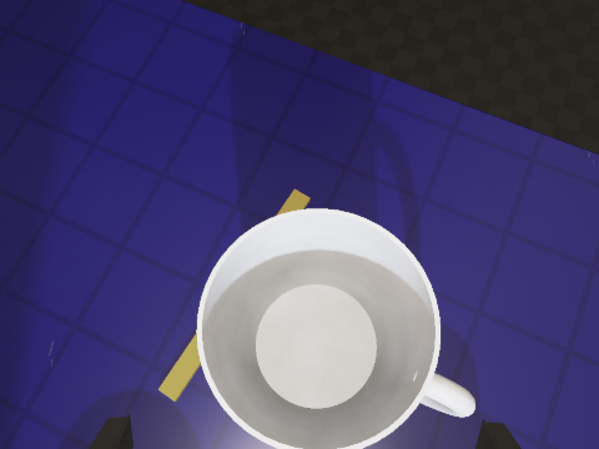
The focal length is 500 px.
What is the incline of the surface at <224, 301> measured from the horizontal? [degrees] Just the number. 87
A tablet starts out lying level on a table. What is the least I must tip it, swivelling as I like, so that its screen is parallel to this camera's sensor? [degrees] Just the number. 18
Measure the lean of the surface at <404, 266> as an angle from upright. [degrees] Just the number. 2
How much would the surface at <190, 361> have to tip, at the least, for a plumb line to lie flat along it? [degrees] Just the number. 89
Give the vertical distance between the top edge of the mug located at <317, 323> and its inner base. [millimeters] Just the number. 111
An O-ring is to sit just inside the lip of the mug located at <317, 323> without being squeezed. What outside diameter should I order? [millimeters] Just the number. 89
